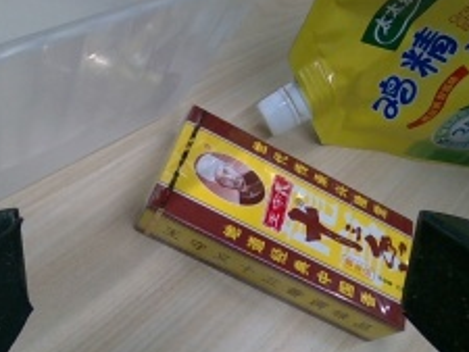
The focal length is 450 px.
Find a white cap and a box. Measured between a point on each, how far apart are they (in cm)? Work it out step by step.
White cap: at (282, 107), depth ≈ 23.0 cm
Box: at (247, 207), depth ≈ 18.9 cm
Gap across the image ≈ 5.8 cm
Depth gap = 23.0 - 18.9 = 4.1 cm
Total distance = √(gap across the image² + depth gap²) = √(5.8² + 4.1²) = 7.1 cm
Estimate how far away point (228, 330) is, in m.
0.188
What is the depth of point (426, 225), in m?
0.079
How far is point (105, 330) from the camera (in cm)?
17.2
